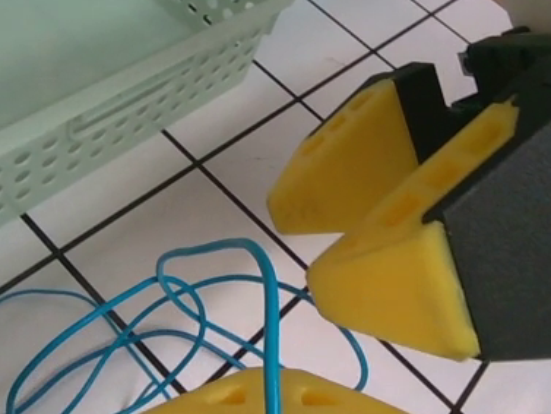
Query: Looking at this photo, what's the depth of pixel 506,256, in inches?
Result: 4.7
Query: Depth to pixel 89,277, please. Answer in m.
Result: 0.291
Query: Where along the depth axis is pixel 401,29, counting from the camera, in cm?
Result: 49.7
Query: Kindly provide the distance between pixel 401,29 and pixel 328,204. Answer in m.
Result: 0.344
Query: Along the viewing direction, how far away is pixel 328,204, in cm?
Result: 20.2
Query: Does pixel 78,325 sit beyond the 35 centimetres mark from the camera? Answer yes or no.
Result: no
